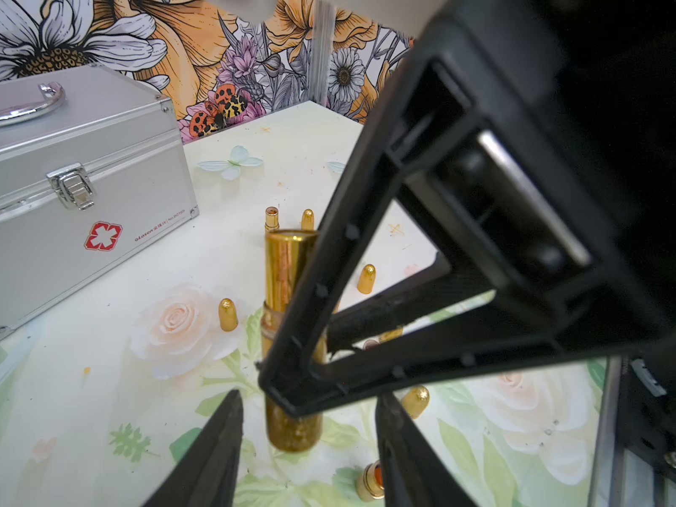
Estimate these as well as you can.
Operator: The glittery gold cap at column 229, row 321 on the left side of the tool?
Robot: Yes.
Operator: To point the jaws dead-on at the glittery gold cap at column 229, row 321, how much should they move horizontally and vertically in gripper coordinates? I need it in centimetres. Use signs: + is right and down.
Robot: [-9.0, 12.2]
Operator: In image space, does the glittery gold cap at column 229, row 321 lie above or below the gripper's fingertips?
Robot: Above.
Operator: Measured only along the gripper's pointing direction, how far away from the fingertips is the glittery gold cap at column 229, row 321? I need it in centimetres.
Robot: 18.0
